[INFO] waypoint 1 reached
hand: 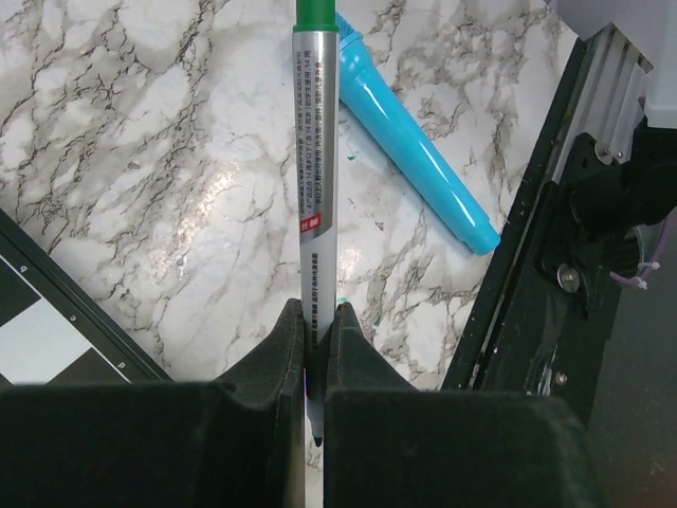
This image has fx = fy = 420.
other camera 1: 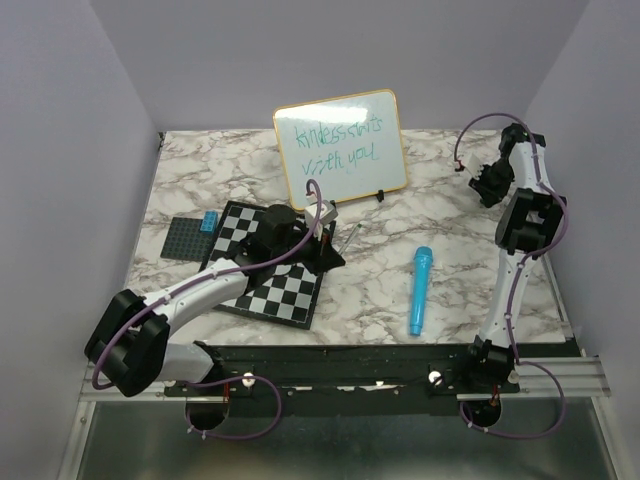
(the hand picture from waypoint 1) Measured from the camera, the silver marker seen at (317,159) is 10cm away.
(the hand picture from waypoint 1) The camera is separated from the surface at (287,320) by 12cm.
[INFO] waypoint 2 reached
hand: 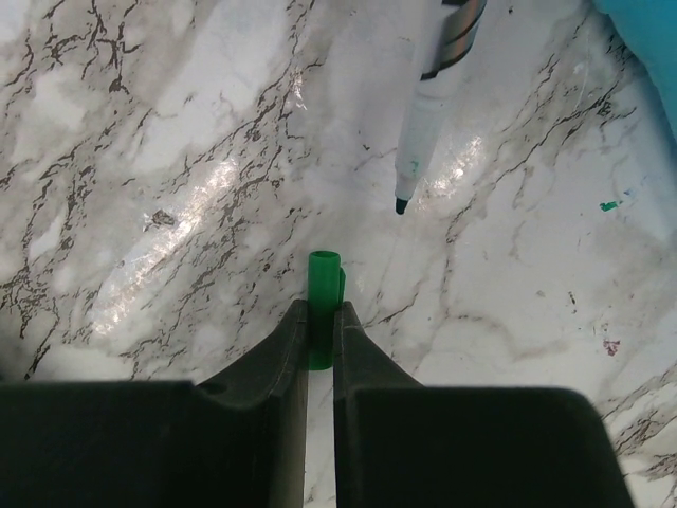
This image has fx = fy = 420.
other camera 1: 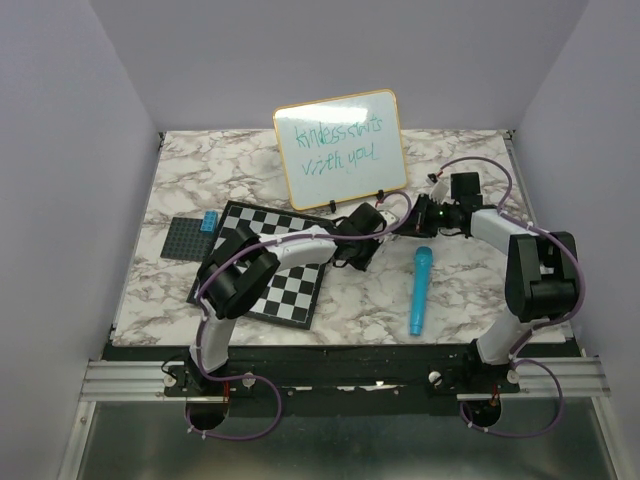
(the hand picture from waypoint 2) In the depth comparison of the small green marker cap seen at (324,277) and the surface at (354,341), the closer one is the surface at (354,341).
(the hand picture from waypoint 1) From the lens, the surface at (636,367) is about 43cm away.
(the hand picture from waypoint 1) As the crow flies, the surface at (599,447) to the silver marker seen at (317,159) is 42cm.
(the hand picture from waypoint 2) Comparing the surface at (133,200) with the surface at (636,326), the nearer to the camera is the surface at (133,200).
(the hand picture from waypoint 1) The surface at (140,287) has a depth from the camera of 25cm.
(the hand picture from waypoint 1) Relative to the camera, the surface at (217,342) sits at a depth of 27cm.
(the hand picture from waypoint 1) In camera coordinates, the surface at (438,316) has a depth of 34cm.
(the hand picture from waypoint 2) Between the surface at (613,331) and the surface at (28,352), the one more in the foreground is the surface at (28,352).
